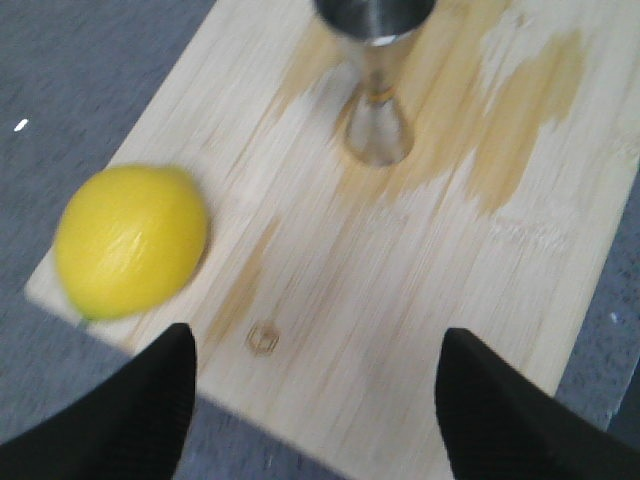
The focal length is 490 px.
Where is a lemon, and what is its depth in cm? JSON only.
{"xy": [132, 232], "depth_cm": 21.4}
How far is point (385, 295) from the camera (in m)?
0.26
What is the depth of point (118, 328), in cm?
25.8
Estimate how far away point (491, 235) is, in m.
0.27
